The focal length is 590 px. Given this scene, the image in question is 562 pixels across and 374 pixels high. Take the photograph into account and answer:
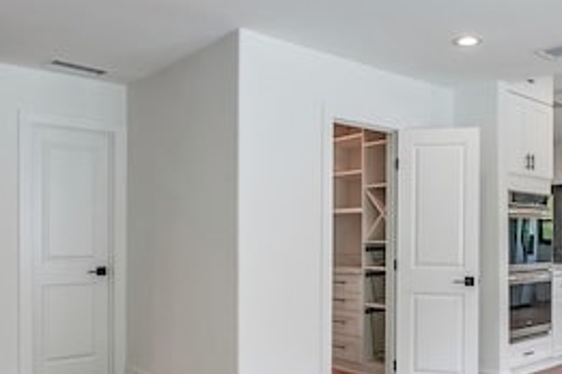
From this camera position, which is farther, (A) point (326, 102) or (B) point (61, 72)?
(B) point (61, 72)

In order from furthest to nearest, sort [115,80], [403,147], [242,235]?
[115,80], [403,147], [242,235]

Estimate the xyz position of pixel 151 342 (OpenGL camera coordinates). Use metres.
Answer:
(-0.95, -1.24, -4.80)

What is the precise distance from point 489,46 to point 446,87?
1063mm

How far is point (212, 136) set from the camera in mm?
4107

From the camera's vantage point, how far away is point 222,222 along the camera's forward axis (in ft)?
12.8

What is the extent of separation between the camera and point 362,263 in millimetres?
5390

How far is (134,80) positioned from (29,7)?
154 cm

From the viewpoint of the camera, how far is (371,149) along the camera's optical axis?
542 centimetres

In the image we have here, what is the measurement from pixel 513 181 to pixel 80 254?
3.61 metres

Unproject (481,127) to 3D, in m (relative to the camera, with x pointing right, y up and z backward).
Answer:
(1.66, 0.49, -4.65)

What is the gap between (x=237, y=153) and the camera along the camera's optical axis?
3.79 metres

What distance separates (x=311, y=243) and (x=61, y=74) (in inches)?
98.8

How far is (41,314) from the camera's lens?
5049mm

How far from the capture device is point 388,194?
4.57 metres

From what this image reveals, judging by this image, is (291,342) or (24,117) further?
(24,117)

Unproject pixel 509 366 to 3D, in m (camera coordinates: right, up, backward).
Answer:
(1.90, -1.50, -4.48)

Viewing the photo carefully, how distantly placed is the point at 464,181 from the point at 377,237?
1266mm

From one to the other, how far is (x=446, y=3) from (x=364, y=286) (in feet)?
9.25

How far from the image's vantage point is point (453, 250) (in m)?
4.23

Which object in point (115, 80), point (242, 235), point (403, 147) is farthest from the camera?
point (115, 80)

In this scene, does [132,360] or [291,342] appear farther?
[132,360]

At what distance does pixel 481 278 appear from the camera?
4516 mm
